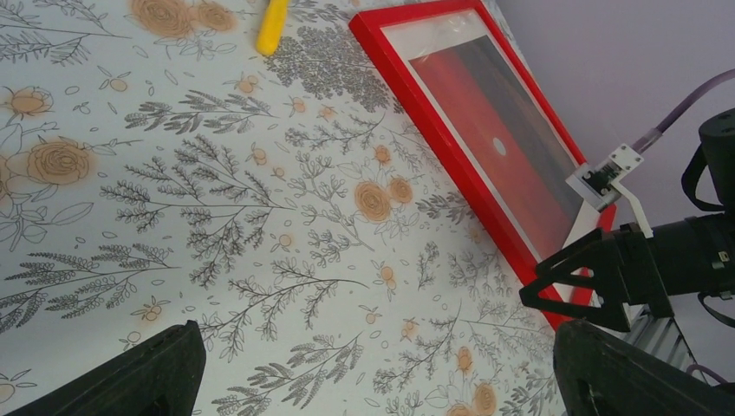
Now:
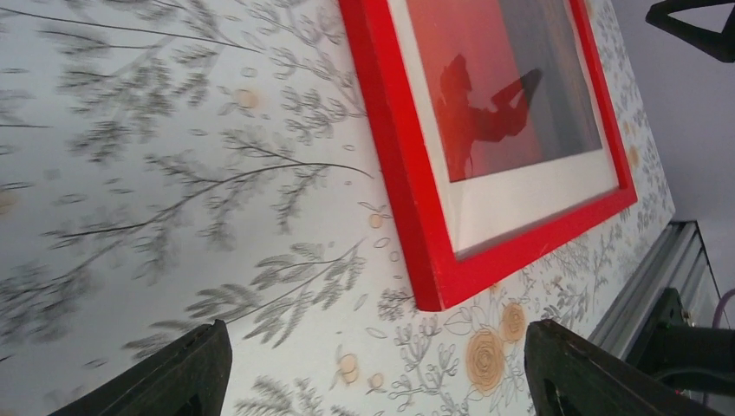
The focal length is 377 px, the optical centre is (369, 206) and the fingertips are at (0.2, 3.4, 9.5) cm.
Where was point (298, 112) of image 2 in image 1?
[318, 246]
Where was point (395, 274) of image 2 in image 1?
[385, 358]
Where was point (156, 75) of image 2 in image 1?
[235, 231]
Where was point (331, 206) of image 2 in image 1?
[339, 309]
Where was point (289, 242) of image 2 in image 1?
[312, 334]
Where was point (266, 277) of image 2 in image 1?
[297, 359]
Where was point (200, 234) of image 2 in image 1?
[257, 329]
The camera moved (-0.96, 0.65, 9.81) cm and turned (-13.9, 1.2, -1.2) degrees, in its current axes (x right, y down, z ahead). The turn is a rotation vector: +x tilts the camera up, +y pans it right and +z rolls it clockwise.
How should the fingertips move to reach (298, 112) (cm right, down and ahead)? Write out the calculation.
Same point in image 1: (318, 246)
Lens distortion: small
Corrected for the turn = (318, 246) rotated by (13.9, -1.2, 1.2) degrees = (310, 153)
Disparity in y = 153 - 112 = 41 px
Pixels from centre = 153 - 206 = -53 px
Depth = (focal length × move down - pixels from centre × move ahead) / disparity = (377 × 0.65 - (-53) × 9.81) / 41 = (245.05 - (-519.93)) / 41 = 764.98 / 41 = 18.7 cm
Right of the camera = (x - centre x) × depth / focal length = (298 - 369) × 18.7 / 377 = -3.5 cm
Down from the camera = (y - centre y) × depth / focal length = (112 - 206) × 18.7 / 377 = -4.7 cm
Offset = (right, down, depth) - fingertips = (-3.5, -4.7, 18.7) - (0.2, 3.4, 9.5) = (-3.7, -8.1, 9.2) cm
Between the fingers? no
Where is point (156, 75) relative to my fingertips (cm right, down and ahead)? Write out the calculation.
Same point in image 1: (235, 231)
Lens distortion: small
Corrected for the turn = (235, 231) rotated by (13.9, -1.2, 1.2) degrees = (224, 136)
Disparity in x = 224 - 156 = 68 px
Pixels from centre = 224 - 369 = -145 px
Depth = (focal length × move right - pixels from centre × move ahead) / disparity = (377 × (-0.96) - (-145) × 9.81) / 68 = (-361.92 - (-1422.45)) / 68 = 1060.53 / 68 = 15.6 cm
Right of the camera = (x - centre x) × depth / focal length = (156 - 369) × 15.6 / 377 = -8.8 cm
Down from the camera = (y - centre y) × depth / focal length = (75 - 206) × 15.6 / 377 = -5.4 cm
Offset = (right, down, depth) - fingertips = (-8.8, -5.4, 15.6) - (0.2, 3.4, 9.5) = (-9.0, -8.8, 6.1) cm
Between the fingers? no
